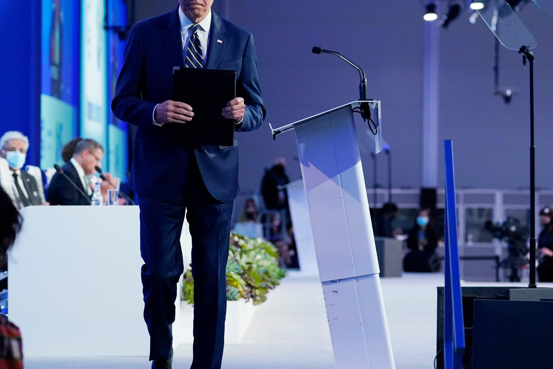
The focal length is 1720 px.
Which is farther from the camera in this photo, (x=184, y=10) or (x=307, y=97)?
(x=307, y=97)

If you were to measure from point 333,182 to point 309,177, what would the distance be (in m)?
0.08

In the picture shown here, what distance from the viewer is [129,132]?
1189 inches

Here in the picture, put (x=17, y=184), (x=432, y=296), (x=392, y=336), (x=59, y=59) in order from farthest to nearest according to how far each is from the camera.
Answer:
(x=59, y=59) > (x=432, y=296) > (x=17, y=184) > (x=392, y=336)

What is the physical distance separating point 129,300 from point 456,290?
4.05 metres

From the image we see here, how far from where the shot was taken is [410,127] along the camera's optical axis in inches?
1282

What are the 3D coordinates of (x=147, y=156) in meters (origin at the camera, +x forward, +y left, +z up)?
(5.16, 0.39, 0.08)

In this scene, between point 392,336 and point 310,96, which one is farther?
point 310,96

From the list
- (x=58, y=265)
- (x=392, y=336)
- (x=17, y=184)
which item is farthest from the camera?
(x=17, y=184)

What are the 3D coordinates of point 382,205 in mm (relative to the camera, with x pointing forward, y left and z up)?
(31330, -1927, -374)

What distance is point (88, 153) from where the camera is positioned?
11477 mm

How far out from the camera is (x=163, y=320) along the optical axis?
5177 millimetres

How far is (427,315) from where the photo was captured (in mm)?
11534

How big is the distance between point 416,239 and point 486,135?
22.1 feet

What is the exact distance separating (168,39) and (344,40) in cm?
2757

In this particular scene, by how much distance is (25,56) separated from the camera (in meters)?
15.9

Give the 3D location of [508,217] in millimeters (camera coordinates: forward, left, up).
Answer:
(29823, -4011, -566)

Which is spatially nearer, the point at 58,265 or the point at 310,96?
the point at 58,265

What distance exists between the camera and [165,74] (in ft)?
17.3

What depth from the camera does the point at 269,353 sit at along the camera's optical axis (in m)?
7.95

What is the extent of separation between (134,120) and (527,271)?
65.5 ft

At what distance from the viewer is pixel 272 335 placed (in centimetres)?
940

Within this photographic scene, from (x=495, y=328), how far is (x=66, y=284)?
3.18m
